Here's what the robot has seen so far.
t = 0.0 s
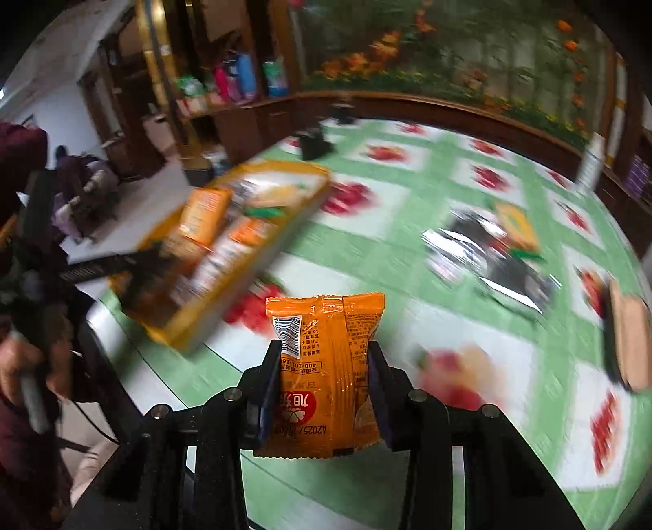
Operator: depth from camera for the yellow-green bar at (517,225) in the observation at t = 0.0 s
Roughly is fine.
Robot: 10 inches
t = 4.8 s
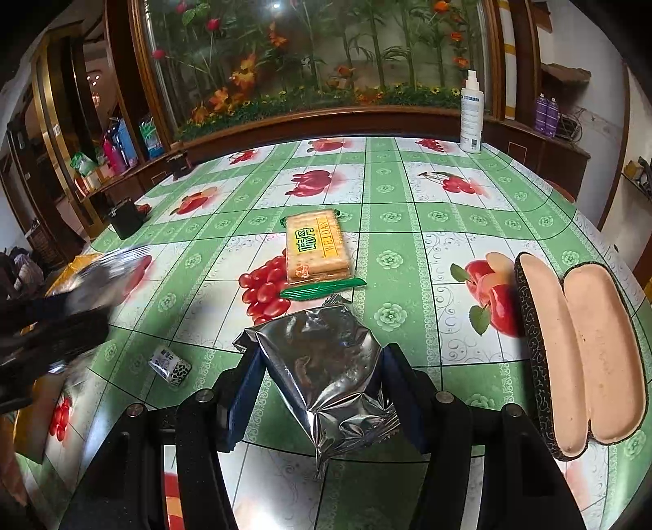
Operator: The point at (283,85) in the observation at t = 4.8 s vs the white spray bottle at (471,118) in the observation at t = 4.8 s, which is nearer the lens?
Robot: The white spray bottle at (471,118) in the observation at t = 4.8 s
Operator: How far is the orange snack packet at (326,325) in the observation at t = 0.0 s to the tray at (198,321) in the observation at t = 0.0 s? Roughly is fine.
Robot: 5 inches
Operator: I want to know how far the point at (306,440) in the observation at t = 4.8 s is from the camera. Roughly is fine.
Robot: 5 inches
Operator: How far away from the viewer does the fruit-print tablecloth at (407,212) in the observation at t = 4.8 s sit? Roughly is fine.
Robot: 10 inches
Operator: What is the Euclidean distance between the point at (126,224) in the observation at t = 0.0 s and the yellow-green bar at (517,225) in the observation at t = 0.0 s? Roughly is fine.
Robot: 117 inches
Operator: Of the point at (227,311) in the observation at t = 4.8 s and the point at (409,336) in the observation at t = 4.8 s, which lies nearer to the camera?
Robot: The point at (409,336) in the observation at t = 4.8 s
